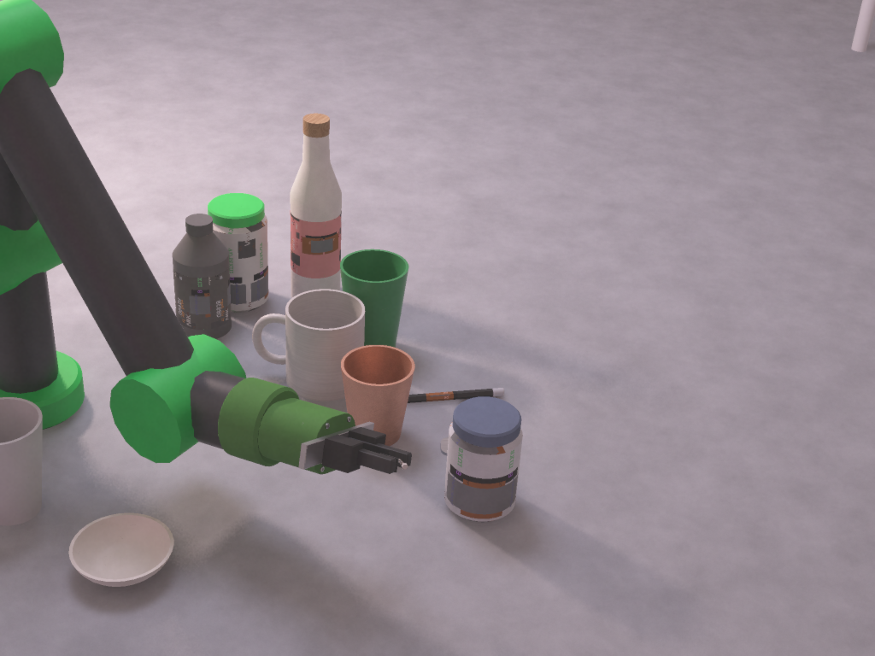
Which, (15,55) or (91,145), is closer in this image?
(15,55)

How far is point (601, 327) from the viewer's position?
1.53m

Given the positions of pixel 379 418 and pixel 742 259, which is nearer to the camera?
pixel 379 418

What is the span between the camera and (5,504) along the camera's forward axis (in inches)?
45.70

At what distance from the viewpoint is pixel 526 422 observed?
1.36 meters

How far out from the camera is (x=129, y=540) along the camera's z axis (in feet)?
3.81

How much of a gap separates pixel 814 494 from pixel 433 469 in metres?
0.38

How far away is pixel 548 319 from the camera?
1.54 meters

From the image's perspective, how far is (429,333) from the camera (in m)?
1.50

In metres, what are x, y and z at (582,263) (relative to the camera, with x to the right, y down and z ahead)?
(0.189, -0.084, 1.667)

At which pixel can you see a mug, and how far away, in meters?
(316, 346), 1.337 meters

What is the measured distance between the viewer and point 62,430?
1.30m

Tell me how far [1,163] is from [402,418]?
459 mm

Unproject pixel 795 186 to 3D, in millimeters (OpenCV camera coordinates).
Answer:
(535, -211, 1907)

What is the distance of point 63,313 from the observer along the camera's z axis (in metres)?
1.50

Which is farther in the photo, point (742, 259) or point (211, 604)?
point (742, 259)

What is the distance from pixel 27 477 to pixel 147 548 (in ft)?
0.41

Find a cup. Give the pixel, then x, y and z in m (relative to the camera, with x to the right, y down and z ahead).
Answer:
(377, 293), at (-0.065, -0.038, 1.385)

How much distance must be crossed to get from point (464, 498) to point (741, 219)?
791 mm
